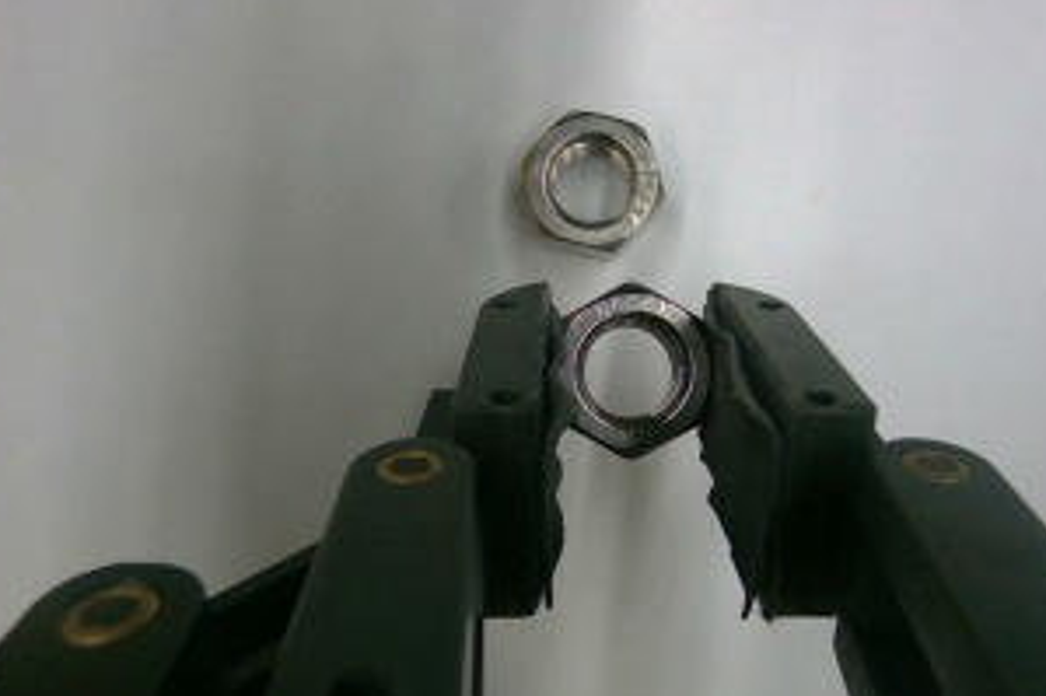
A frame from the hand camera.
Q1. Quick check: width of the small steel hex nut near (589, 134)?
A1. Roughly 2.3 centimetres.

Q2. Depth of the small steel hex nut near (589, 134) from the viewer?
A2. Roughly 12.1 centimetres.

